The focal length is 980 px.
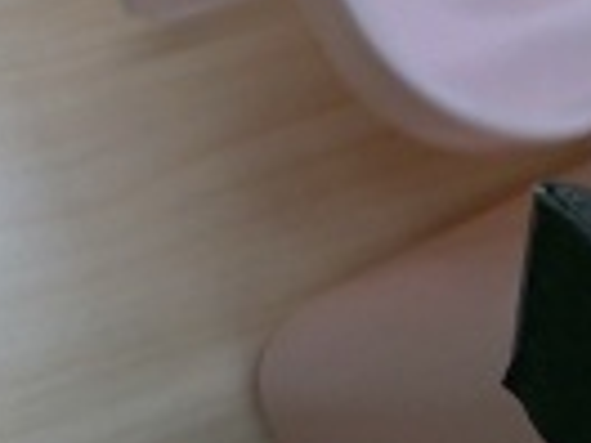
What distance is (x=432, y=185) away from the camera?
0.897ft

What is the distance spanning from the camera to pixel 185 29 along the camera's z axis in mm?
253

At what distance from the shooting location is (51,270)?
0.747 feet

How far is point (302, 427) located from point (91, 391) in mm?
50

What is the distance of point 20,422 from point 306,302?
0.251ft

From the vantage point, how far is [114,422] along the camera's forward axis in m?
0.228

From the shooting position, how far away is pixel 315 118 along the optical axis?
26.4 centimetres

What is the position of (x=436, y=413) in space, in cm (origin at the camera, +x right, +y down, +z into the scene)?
(2.4, 3.4, 18.1)

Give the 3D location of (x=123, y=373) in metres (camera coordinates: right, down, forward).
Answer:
(-0.042, 0.036, 0.231)

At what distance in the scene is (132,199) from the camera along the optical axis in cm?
23.9

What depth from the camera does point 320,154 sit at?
10.35 inches

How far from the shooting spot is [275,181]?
25.6cm

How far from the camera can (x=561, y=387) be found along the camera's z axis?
0.097 m

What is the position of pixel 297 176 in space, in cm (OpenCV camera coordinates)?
(0.0, -1.2, 25.9)
